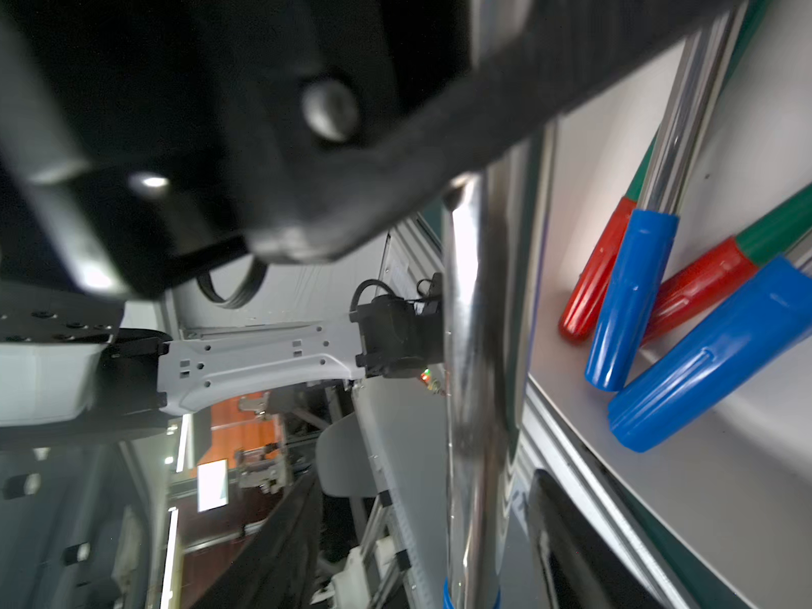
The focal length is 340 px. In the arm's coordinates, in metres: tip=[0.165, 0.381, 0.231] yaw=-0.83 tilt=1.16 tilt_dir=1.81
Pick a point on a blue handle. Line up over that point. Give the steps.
Blue handle: pixel (646, 246)
Spot straight below the gripper: (708, 413)
Error right in the picture ~ -0.037 m
Error up in the picture ~ 0.078 m
Picture right, in the arm's axes = (cos(yaw), sin(yaw)) = (cos(-0.83), sin(-0.83)) = (0.675, -0.738)
Picture up, in the arm's axes = (-sin(yaw), cos(yaw)) = (0.738, 0.675)
Move = error right * picture right + error up * picture up = -0.037 * (0.675, -0.738) + 0.078 * (0.738, 0.675) = (0.033, 0.080) m
Goal = tip + move = (0.165, 0.381) + (0.033, 0.080) = (0.198, 0.461) m
Length of the move = sqrt(0.033**2 + 0.080**2) = 0.087 m
Lined up to begin with (within 0.02 m)? 0.087 >= 0.02, so no
